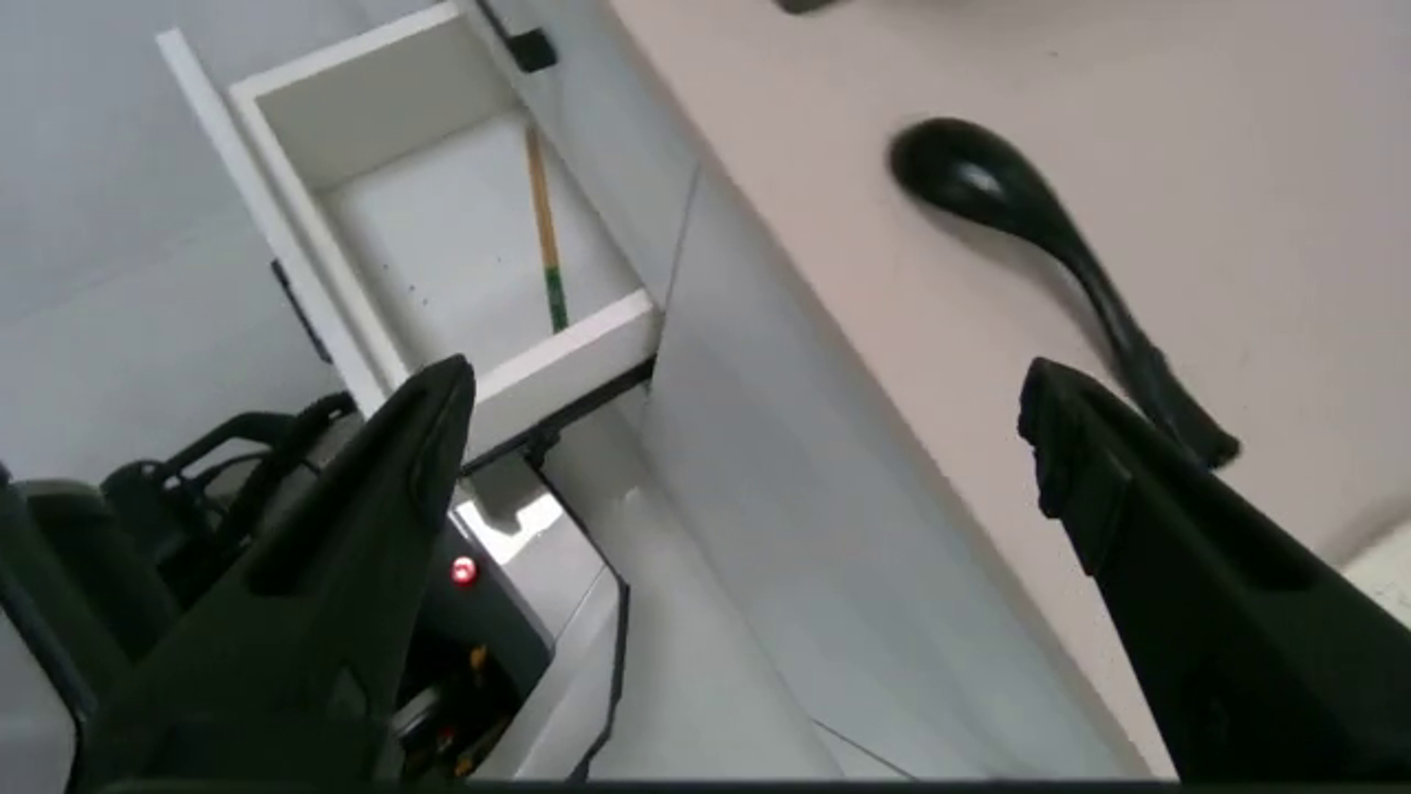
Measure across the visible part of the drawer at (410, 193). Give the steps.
Real span ≈ 34.4 cm
Endpoints: (325, 50), (544, 418)
Span in the image = √((544 − 325)² + (418 − 50)²) = 428 px
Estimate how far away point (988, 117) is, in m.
0.290
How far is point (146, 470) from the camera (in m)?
0.710
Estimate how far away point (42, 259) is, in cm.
103.5
